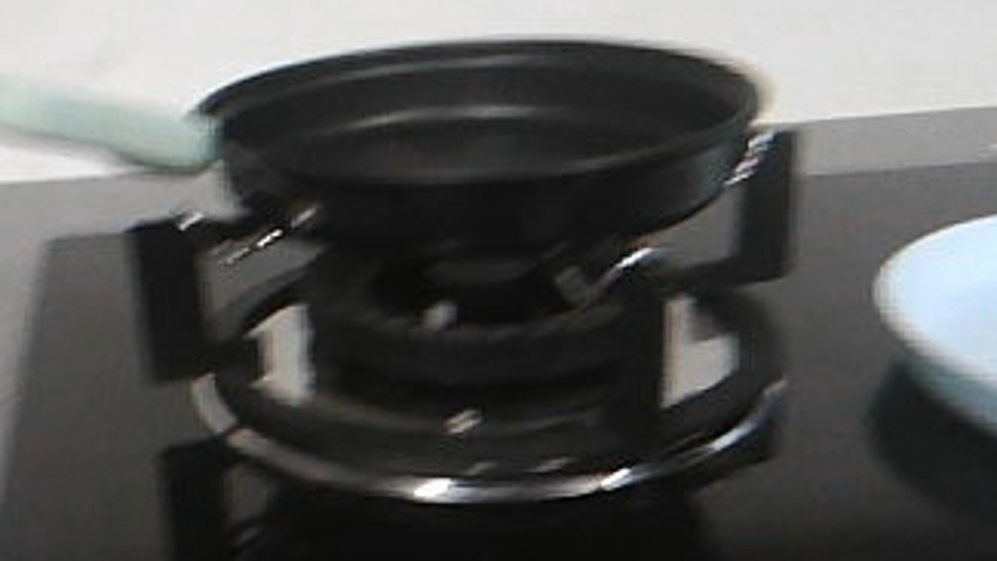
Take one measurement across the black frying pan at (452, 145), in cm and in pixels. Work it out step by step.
Real size ~ 16.9 cm
Edge pixels: (108, 147), (743, 147)
Size in pixels = 743 - 108 = 635 px
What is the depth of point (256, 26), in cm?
68.6
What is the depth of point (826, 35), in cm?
70.9
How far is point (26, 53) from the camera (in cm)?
68.4
